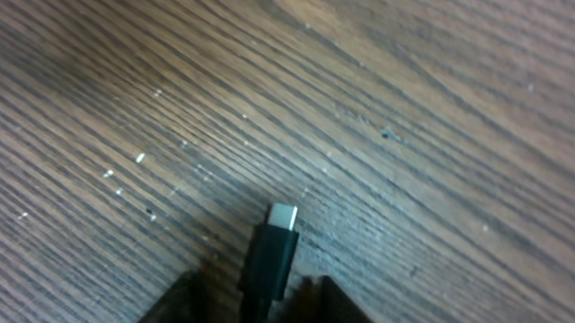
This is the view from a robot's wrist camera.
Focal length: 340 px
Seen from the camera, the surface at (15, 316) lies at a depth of 9.1 cm.
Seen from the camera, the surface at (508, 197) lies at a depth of 11.8 cm.
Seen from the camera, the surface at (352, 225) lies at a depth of 10.9 cm.
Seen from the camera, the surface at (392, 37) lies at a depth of 13.0 cm.
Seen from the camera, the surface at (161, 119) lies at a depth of 11.1 cm.
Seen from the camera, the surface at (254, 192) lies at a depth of 10.8 cm.
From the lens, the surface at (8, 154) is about 10.2 cm away.
